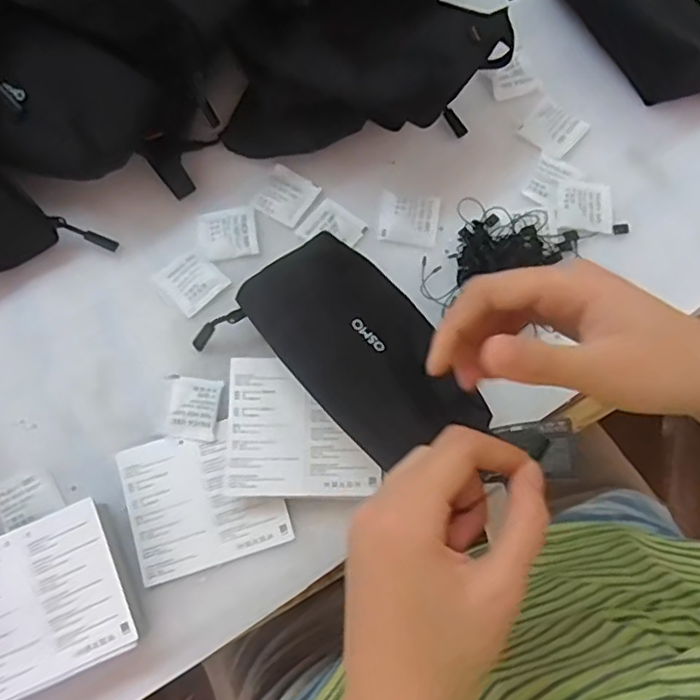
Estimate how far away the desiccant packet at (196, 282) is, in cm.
44.4
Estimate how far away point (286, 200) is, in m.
0.458
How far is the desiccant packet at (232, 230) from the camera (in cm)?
44.9
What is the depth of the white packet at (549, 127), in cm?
47.2
